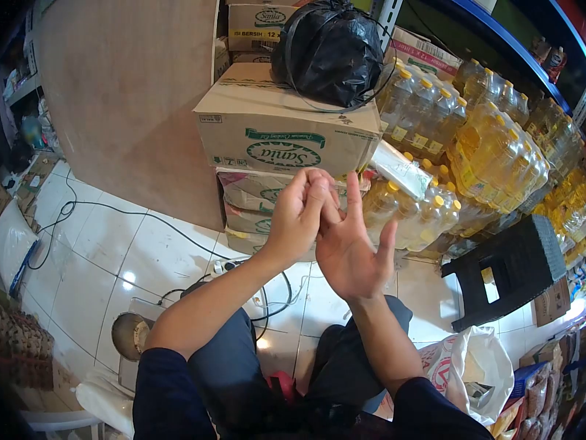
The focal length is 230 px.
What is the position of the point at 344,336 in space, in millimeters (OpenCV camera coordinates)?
(107, 246, 421)

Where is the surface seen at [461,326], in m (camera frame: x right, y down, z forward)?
(0.739, 0.478, 0.704)

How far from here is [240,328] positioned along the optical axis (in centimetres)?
35.0

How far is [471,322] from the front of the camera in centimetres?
65.9

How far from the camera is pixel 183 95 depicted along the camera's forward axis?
0.46 m

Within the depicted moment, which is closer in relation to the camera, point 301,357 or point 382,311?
point 382,311

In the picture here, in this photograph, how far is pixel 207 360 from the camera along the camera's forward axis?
0.31m

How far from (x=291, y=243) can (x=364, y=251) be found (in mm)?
86

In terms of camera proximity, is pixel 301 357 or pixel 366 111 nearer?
pixel 366 111

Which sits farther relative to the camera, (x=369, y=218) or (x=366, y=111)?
(x=369, y=218)

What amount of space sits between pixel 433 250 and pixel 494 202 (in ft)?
1.54

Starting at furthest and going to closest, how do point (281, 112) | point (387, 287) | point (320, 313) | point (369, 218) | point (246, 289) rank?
point (387, 287)
point (320, 313)
point (369, 218)
point (281, 112)
point (246, 289)

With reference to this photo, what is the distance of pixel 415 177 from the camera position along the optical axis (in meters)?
0.49

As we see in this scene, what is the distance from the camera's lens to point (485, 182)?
17.59 inches

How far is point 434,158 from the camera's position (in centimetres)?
58.8

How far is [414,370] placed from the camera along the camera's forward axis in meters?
0.28

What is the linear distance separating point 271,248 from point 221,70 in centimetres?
57.2

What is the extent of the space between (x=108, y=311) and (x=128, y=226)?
1.320 feet

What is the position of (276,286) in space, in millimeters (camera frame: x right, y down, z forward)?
(-65, 247, 817)

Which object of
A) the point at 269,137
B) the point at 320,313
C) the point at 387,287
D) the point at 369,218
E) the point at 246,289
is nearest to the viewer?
the point at 246,289

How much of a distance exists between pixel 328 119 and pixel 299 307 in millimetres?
649

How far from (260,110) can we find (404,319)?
50.1 cm

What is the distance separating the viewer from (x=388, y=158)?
0.51m
